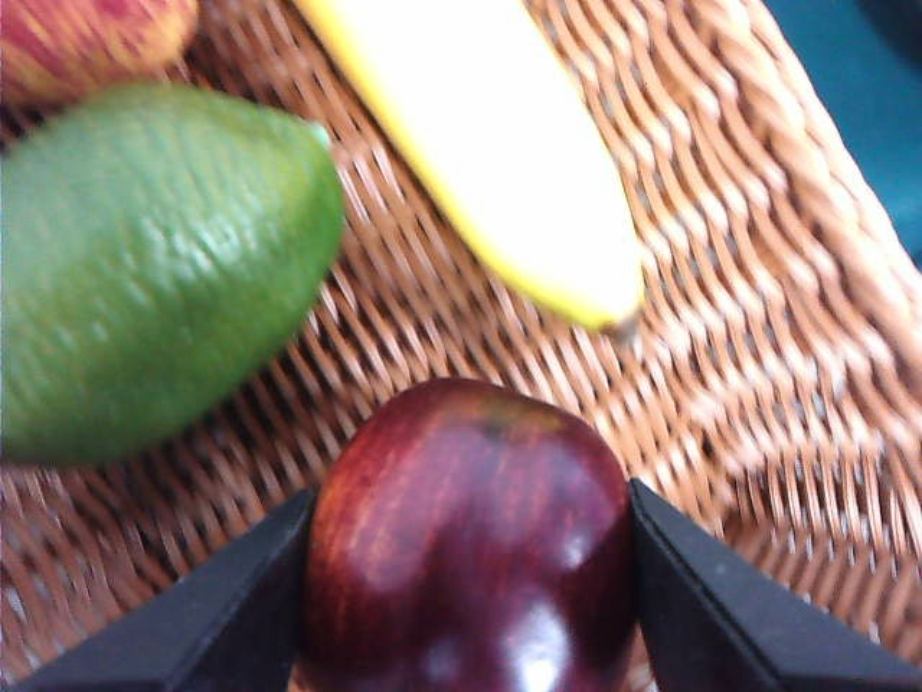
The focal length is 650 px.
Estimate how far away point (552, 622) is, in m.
0.088
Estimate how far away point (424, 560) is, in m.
0.088
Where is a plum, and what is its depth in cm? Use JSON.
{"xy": [468, 541], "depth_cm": 8.9}
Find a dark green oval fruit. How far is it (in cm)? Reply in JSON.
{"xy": [143, 276], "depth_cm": 10.8}
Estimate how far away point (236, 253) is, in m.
0.115
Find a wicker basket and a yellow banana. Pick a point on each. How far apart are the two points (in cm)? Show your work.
Wicker basket: at (748, 287), depth ≈ 14.8 cm
Yellow banana: at (489, 144), depth ≈ 13.0 cm
Gap across the image ≈ 6.5 cm
Depth gap = 14.8 - 13.0 = 1.8 cm
Total distance = sqrt(gap across the image^2 + depth gap^2) = sqrt(6.5^2 + 1.8^2) = 6.7 cm
